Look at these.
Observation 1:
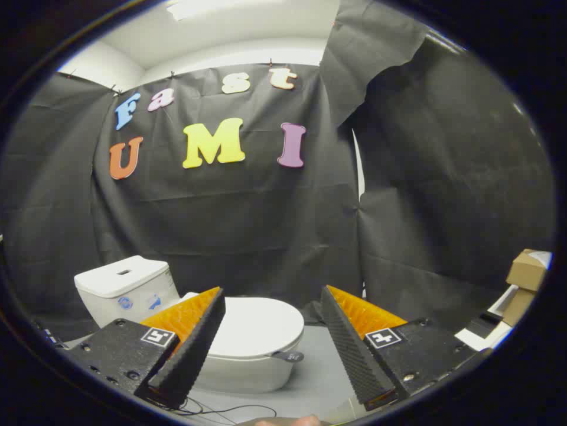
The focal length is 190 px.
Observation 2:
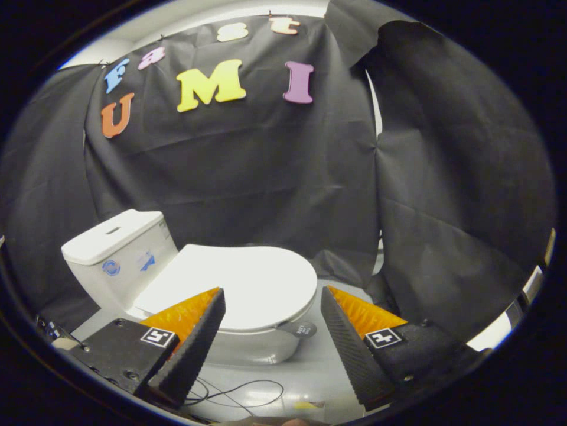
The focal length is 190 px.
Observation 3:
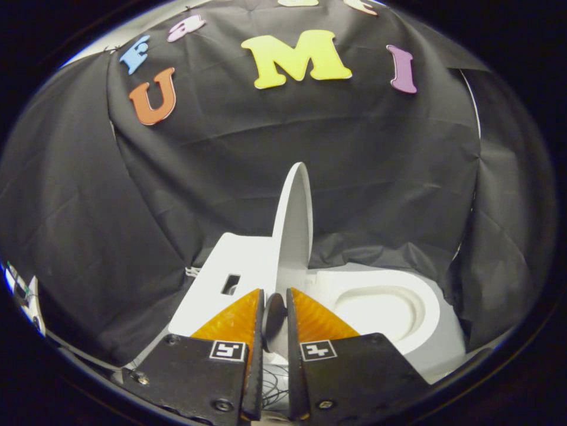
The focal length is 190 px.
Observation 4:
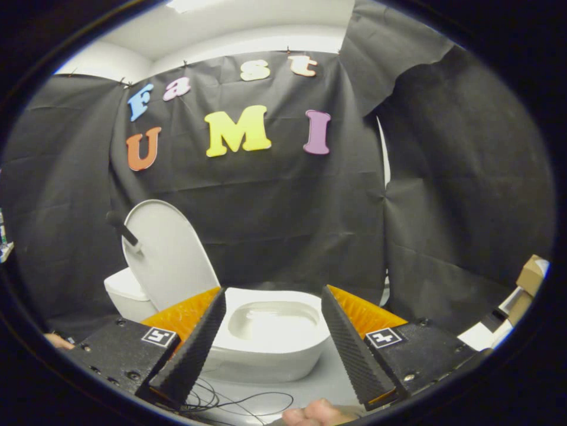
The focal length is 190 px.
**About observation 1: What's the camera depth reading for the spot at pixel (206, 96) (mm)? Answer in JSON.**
{"answer_mm": 1006}

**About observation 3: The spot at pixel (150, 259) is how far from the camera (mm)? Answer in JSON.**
{"answer_mm": 992}

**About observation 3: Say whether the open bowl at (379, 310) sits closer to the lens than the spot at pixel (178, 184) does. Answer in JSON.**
{"answer": true}

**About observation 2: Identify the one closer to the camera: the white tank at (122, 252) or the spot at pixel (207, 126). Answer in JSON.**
{"answer": "white tank at (122, 252)"}

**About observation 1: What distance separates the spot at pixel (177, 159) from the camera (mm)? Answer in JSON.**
{"answer_mm": 1051}

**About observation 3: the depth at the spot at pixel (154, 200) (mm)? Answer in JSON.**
{"answer_mm": 1071}

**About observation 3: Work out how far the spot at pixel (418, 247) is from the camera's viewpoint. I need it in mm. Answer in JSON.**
{"answer_mm": 973}

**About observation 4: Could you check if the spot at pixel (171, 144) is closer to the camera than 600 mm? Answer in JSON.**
{"answer": false}

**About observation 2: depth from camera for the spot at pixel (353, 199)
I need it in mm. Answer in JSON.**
{"answer_mm": 943}

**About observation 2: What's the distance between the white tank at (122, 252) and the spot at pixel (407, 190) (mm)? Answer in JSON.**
{"answer_mm": 963}

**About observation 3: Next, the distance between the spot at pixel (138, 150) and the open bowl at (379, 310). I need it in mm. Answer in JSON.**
{"answer_mm": 1561}

